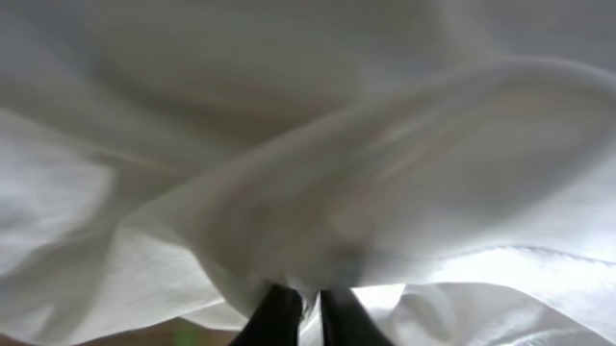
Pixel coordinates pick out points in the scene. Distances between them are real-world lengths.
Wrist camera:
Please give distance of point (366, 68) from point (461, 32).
Around 2.2 cm, point to point.
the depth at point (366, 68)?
Somewhere near 6.9 cm.
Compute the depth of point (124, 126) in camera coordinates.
Point (124, 126) sits about 7.1 cm away.
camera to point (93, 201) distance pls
Estimated at 8.2 cm.
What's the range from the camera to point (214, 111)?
That's 7.1 cm.
